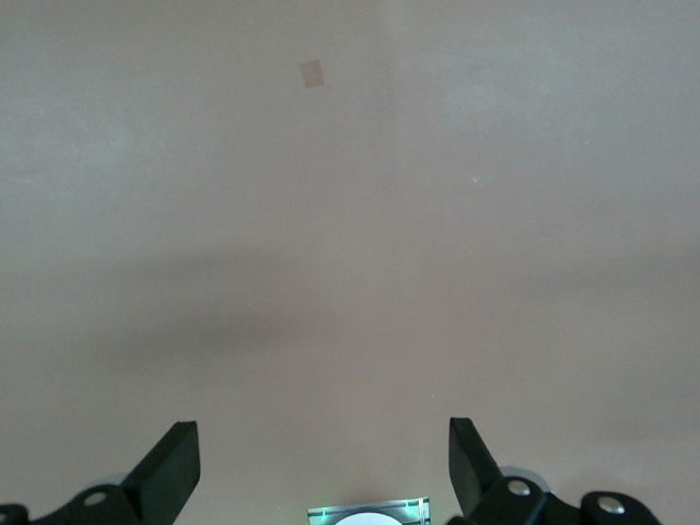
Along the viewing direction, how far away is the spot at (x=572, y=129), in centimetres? around 54.2 cm
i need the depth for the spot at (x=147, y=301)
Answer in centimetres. around 58.9 cm
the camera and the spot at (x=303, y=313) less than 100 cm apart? yes
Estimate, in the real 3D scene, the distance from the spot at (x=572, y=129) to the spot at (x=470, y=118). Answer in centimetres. around 13.4 cm
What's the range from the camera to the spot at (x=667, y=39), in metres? around 0.518 m
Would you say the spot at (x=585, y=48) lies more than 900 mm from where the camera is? no
